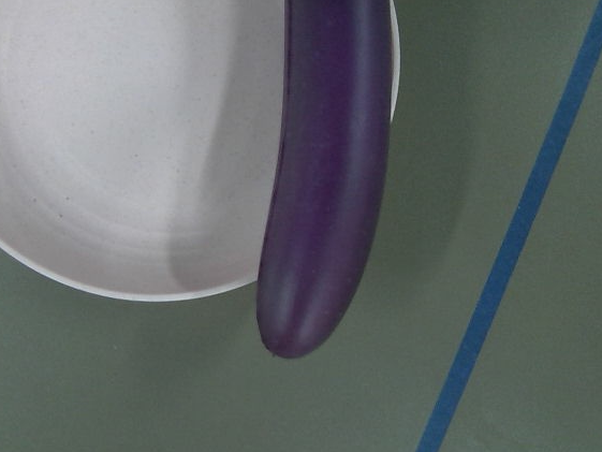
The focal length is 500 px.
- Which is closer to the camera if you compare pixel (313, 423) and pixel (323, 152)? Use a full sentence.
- Between pixel (313, 423) and pixel (323, 152), the lens is nearest to pixel (323, 152).
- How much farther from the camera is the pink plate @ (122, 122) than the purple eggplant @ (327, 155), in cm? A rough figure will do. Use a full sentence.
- The pink plate @ (122, 122) sits deeper in the scene than the purple eggplant @ (327, 155), by 6 cm.
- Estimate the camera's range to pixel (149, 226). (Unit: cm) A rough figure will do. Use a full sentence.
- Pixel (149, 226) has a depth from the camera of 22 cm.
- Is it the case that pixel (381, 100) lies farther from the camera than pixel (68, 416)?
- No.
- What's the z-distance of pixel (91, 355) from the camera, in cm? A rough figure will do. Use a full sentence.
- From the viewpoint of this photo, pixel (91, 355) is 23 cm away.
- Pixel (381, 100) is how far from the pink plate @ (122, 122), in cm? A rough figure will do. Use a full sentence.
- The actual distance between the pink plate @ (122, 122) and pixel (381, 100) is close to 12 cm.
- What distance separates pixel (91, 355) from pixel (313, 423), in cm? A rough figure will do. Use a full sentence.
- The vector from pixel (91, 355) to pixel (313, 423) has a length of 11 cm.
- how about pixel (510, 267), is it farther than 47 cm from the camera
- No.
